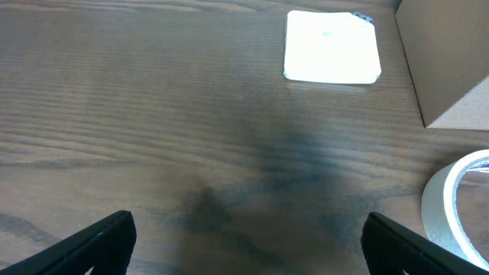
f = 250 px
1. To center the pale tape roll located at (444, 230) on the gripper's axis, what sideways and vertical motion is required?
right by 11.5 centimetres, down by 3.8 centimetres
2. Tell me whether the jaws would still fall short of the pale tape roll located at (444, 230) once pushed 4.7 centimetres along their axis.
no
